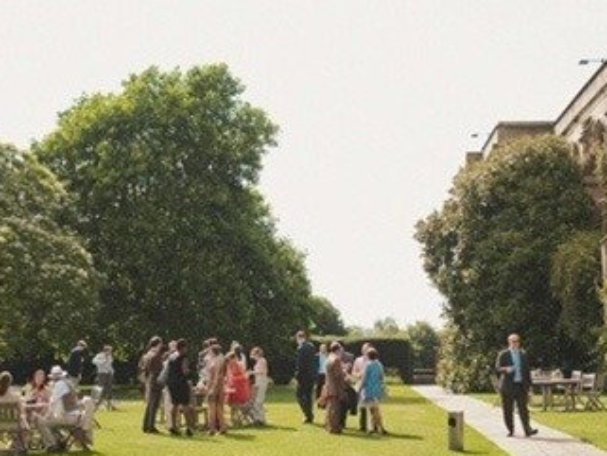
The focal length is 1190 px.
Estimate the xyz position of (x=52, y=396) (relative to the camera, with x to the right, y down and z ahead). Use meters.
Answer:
(-4.30, 2.88, 20.53)

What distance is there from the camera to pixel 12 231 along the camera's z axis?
4150 cm

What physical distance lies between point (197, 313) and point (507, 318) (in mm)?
12326

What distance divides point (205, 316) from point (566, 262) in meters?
14.6

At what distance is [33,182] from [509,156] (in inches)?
700

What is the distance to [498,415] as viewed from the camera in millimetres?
27714

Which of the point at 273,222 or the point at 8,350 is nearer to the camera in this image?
the point at 8,350

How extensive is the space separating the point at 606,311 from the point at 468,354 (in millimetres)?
8024

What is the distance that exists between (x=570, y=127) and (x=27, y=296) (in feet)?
71.4

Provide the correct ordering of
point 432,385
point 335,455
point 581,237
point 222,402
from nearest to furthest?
point 335,455
point 222,402
point 581,237
point 432,385

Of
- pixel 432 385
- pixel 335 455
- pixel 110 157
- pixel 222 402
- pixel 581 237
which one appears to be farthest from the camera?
pixel 432 385

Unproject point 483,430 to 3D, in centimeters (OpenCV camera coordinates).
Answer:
(348, 392, 2306)

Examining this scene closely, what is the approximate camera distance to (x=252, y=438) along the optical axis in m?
22.0

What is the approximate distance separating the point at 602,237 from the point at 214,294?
597 inches

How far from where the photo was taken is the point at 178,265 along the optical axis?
46750 mm

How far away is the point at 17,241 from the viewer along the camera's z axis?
41.5m

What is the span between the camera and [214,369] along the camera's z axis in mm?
23189

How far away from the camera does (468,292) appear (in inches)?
1691

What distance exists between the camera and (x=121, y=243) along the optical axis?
155 feet

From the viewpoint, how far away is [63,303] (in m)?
41.3

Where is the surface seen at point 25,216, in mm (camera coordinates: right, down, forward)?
(-10059, -414, 43368)

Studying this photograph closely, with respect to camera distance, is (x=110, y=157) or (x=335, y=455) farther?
(x=110, y=157)
